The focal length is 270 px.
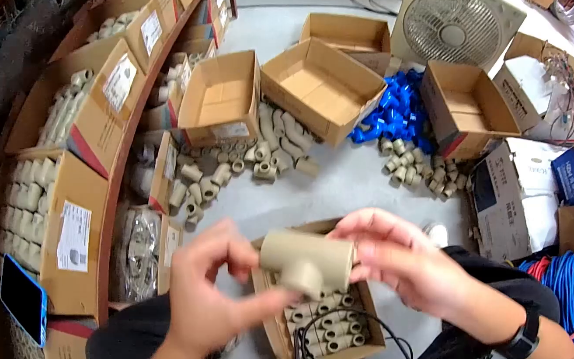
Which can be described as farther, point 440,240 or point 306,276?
point 440,240

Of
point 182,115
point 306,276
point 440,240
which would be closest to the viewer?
point 306,276

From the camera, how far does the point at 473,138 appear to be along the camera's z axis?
1.819 ft

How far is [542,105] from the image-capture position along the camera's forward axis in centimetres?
45.8

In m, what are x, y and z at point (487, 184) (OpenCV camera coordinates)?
(0.525, 0.007, 0.570)

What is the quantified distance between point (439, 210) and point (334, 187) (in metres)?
0.311

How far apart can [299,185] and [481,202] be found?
19.97 inches

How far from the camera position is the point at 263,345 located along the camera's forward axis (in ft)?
1.739

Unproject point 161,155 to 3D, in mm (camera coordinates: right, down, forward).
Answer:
(-330, -65, 649)

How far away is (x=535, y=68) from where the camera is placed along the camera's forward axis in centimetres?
48.3

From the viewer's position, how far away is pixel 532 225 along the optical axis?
0.402 meters

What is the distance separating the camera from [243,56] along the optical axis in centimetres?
76.4

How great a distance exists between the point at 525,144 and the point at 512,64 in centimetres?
29.6

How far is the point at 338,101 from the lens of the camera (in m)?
0.707

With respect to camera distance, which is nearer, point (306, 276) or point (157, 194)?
point (306, 276)

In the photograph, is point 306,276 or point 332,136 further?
point 332,136

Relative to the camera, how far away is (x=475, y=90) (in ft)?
2.262

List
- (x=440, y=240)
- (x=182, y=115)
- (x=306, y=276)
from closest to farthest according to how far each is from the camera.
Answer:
(x=306, y=276) < (x=440, y=240) < (x=182, y=115)

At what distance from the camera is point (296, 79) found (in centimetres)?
74.4

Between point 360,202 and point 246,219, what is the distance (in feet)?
0.995

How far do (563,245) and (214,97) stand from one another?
1.052m

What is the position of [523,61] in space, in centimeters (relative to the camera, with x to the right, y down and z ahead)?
(69.0, -38.3, 51.8)

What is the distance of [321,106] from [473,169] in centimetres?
47.0
